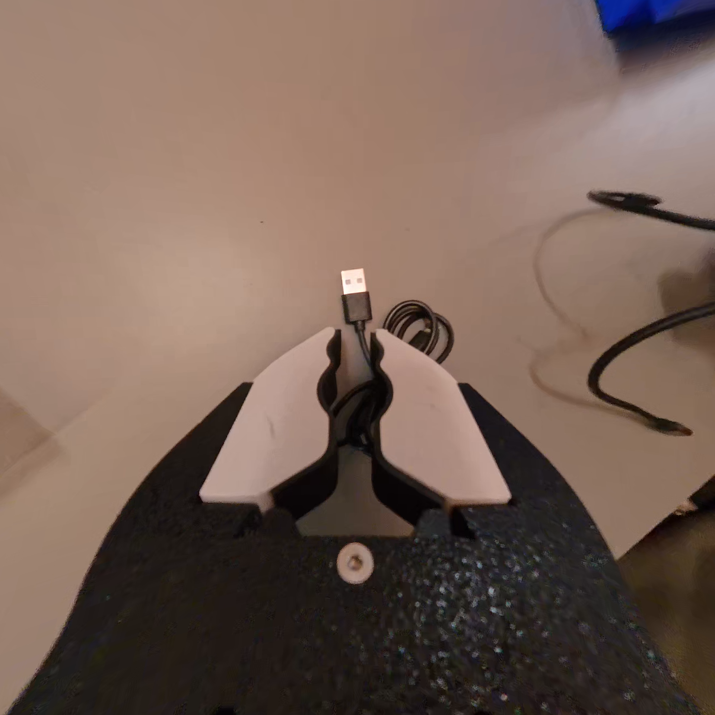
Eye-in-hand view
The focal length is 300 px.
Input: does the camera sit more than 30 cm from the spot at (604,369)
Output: no
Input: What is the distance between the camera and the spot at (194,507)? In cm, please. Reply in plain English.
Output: The range from the camera to the spot at (194,507) is 6.1 cm.
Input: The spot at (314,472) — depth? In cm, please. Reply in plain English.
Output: Relative to the camera, the spot at (314,472) sits at a depth of 6.8 cm.
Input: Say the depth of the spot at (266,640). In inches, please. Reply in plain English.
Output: The range from the camera to the spot at (266,640) is 1.6 in.
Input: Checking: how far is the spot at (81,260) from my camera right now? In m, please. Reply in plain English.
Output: The estimated depth of the spot at (81,260) from the camera is 0.136 m.
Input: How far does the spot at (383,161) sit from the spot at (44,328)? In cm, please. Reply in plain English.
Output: The vector from the spot at (44,328) to the spot at (383,161) has a length of 18.4 cm.
